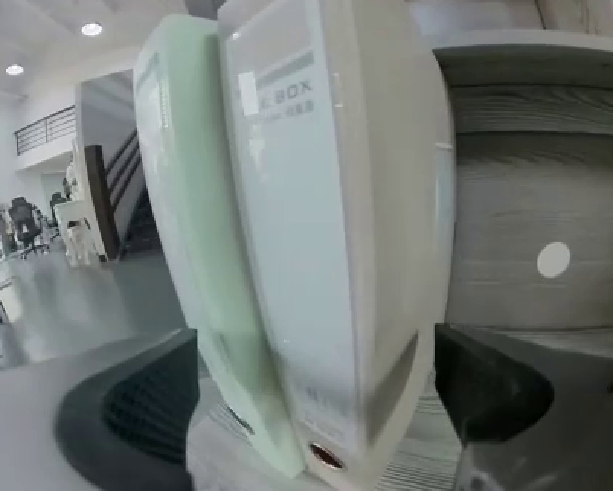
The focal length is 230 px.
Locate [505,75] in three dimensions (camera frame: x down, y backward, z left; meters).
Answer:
(-0.157, -0.137, -0.188)

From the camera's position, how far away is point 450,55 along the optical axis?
119 millimetres

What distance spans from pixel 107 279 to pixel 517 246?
280.4cm

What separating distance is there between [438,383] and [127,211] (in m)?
3.367

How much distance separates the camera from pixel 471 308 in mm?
289

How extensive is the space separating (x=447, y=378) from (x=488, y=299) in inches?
11.16

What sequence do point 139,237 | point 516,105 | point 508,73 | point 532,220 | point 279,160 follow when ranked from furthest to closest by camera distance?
point 139,237 → point 532,220 → point 516,105 → point 508,73 → point 279,160

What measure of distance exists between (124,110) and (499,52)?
3.942m

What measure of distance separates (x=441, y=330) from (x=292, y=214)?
7.7cm

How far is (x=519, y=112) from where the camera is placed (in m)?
0.168

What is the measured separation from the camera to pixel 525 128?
173 millimetres

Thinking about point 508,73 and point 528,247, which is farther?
point 528,247

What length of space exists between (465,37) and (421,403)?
336mm

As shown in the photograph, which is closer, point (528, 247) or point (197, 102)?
point (197, 102)

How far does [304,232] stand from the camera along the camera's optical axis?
6.3cm

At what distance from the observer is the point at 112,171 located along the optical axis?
7.274 ft

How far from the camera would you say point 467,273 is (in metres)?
0.276

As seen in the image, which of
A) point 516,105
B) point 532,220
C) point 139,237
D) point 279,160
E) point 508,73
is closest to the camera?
point 279,160

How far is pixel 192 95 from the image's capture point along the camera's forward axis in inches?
2.57

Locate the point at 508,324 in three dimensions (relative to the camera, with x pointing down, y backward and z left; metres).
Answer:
(0.125, -0.267, -0.296)

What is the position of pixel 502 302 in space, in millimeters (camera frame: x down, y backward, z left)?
(89, -263, -276)

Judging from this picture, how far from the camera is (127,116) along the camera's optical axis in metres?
2.508

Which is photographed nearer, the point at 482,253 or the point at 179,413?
the point at 179,413
